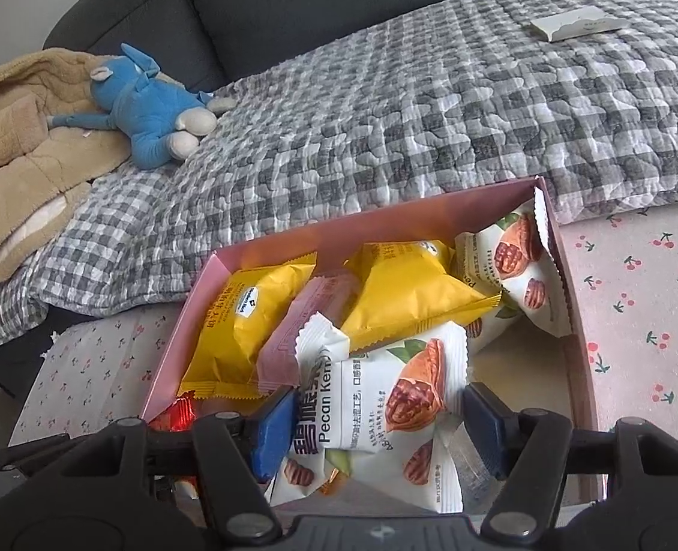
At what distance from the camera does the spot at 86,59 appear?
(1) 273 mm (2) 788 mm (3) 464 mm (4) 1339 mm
2
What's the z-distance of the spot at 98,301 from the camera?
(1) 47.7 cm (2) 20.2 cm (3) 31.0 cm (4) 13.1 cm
1
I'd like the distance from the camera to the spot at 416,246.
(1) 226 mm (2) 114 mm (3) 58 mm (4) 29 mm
1
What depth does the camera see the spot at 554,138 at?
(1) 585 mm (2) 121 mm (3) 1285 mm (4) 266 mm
4
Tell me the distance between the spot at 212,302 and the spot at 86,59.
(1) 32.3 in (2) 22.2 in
1
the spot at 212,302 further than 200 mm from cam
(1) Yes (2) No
1
